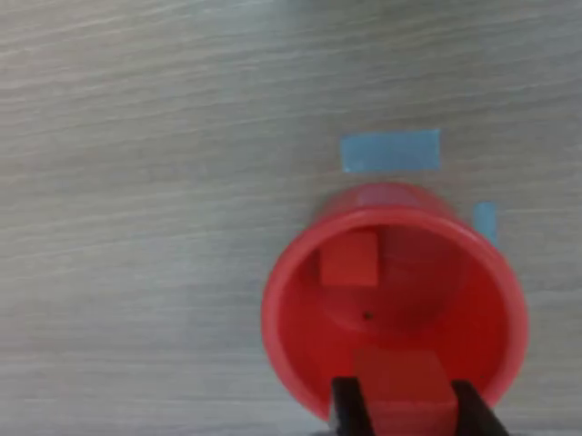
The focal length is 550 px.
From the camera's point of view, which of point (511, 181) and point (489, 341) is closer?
point (489, 341)

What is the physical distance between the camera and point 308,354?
225 millimetres

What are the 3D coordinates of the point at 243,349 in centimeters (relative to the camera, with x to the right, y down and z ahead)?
(-2.5, 7.0, 29.9)

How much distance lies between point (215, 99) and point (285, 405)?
0.552ft

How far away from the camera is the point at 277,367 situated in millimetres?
199

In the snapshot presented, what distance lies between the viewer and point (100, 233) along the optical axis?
290mm

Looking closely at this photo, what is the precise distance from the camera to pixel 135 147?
272mm

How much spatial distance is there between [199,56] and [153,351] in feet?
0.526

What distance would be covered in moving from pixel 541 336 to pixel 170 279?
0.616 feet

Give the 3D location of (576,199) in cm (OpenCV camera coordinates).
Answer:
(12.8, -0.9, 25.1)

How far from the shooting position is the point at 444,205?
9.47 inches

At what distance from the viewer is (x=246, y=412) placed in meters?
0.311

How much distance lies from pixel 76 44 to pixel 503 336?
0.731ft

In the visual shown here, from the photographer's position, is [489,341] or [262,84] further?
[262,84]

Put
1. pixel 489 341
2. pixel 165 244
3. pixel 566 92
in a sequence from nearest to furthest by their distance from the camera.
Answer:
pixel 489 341, pixel 566 92, pixel 165 244

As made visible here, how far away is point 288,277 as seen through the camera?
193 millimetres

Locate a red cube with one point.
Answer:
(401, 385)

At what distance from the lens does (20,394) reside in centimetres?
32.9
